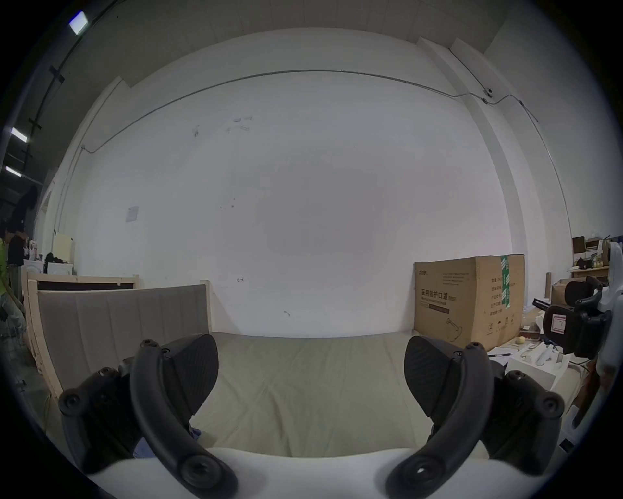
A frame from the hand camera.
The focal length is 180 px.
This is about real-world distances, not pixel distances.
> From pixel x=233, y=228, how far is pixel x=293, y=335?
about 0.86 m
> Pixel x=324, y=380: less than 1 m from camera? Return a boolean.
true
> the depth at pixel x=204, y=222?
about 1.27 m
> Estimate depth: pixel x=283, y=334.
about 1.17 m
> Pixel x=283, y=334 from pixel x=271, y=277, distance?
about 0.40 m
